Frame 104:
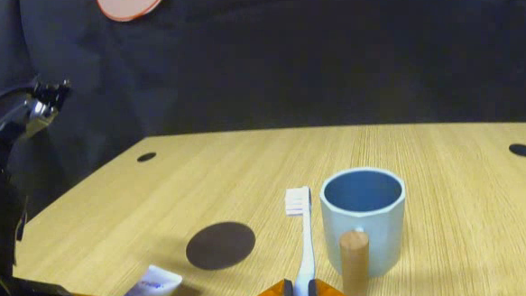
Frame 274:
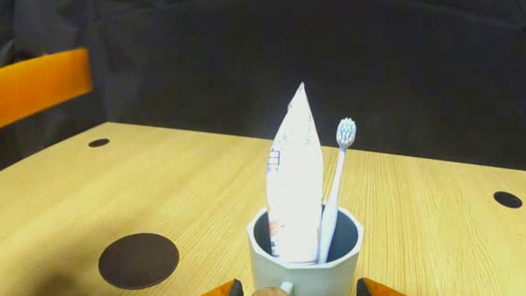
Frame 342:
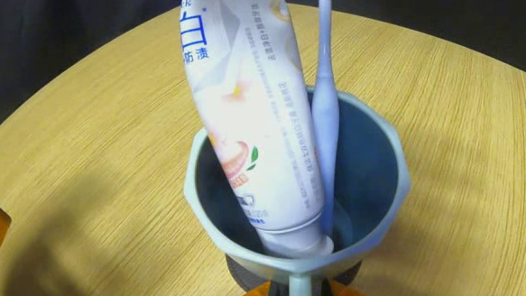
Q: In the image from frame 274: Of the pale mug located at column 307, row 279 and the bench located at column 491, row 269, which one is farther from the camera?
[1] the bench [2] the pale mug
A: [1]
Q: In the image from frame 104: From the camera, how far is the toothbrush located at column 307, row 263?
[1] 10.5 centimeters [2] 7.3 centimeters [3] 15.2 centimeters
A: [3]
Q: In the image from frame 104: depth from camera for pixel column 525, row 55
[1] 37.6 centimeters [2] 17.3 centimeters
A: [1]
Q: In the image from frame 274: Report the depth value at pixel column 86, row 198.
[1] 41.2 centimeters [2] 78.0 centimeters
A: [1]
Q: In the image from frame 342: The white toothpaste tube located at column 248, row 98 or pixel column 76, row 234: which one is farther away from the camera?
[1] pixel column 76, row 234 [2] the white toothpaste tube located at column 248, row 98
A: [1]
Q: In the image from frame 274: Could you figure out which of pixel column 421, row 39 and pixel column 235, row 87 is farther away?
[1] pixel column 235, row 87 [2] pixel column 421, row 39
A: [1]
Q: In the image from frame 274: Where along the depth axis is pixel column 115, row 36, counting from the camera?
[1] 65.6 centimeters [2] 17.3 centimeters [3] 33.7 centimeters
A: [1]
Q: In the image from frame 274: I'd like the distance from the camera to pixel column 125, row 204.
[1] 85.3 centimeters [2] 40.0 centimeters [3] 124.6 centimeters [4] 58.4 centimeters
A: [2]
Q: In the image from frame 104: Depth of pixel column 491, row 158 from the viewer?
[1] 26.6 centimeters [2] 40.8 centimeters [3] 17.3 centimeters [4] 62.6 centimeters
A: [2]
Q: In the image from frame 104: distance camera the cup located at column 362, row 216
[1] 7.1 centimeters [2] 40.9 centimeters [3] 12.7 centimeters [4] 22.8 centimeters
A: [4]
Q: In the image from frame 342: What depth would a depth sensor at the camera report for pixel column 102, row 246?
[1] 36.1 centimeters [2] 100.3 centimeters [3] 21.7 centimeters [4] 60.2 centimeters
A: [3]
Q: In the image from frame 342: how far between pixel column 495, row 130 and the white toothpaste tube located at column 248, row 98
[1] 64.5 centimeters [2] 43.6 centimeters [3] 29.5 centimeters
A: [3]
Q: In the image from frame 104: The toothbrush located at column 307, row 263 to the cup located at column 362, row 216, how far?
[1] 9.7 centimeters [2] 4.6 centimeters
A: [1]
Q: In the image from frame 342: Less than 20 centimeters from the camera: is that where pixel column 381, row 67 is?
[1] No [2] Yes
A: [1]
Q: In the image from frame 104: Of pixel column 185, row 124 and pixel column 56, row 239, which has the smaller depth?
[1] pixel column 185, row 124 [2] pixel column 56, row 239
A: [2]
